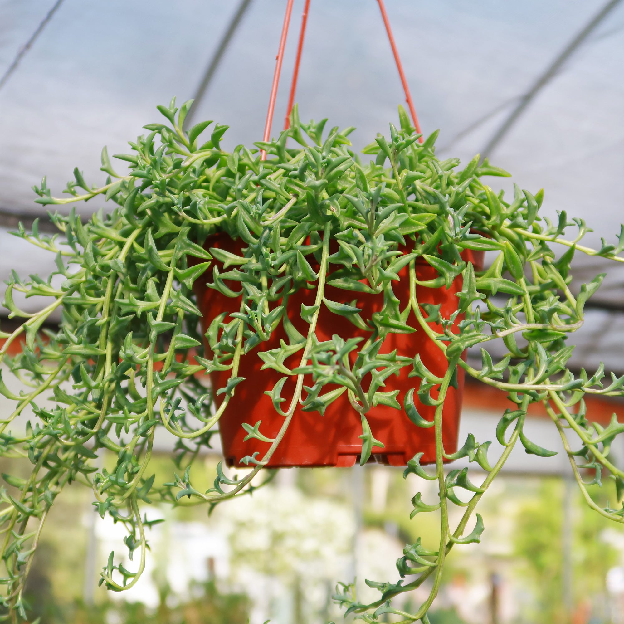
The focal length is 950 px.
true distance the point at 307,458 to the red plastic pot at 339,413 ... 0.028 m
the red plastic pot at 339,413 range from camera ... 0.492 m
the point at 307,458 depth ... 0.487 m
